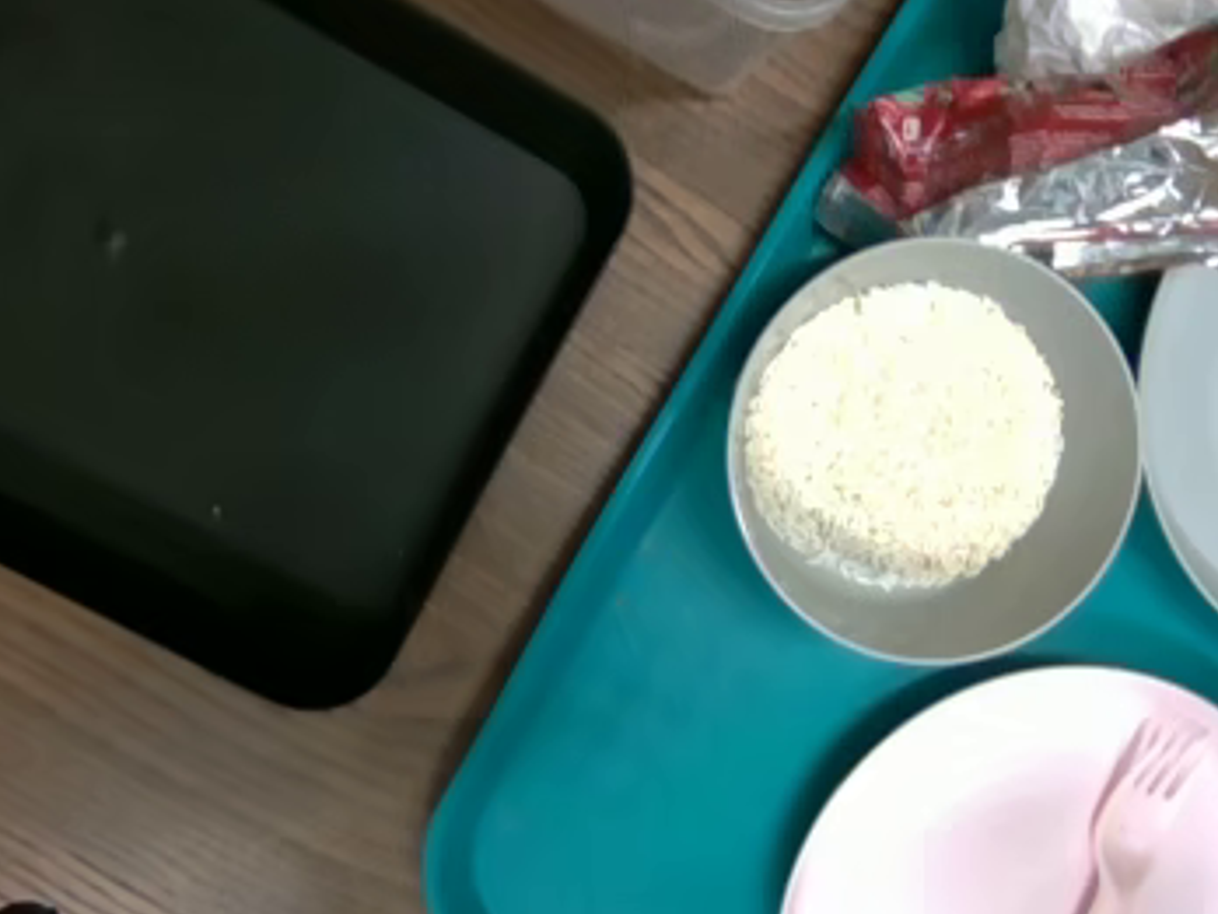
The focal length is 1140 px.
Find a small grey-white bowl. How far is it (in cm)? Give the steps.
Position in the image: (953, 621)
Edge pixels: (934, 239), (934, 663)
Size in pixels = 663 − 239 = 424 px
True size ≈ 12.5 cm
Distance = focal length × true size / size in pixels = 1140 × 12.5 / 424 = 33.6 cm
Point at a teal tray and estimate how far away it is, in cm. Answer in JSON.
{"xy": [680, 726], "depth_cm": 37.1}
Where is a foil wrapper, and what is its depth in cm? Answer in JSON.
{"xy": [1149, 208], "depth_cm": 32.2}
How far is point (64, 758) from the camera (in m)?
0.356
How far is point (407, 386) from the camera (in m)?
0.352
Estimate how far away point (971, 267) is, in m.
0.328
